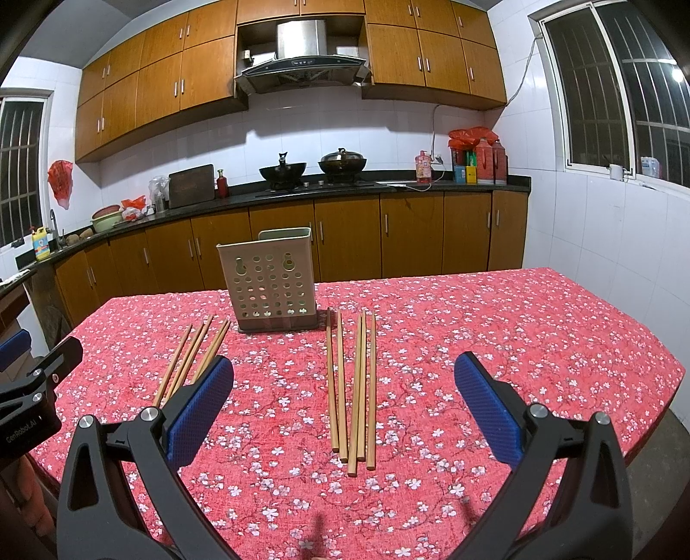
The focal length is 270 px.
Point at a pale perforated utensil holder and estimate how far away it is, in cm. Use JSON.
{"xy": [269, 273], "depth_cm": 36.6}
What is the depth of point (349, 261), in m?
1.621
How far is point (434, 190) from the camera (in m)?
1.515
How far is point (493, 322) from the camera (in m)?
0.378
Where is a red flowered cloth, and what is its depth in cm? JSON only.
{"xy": [267, 479], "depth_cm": 17.5}
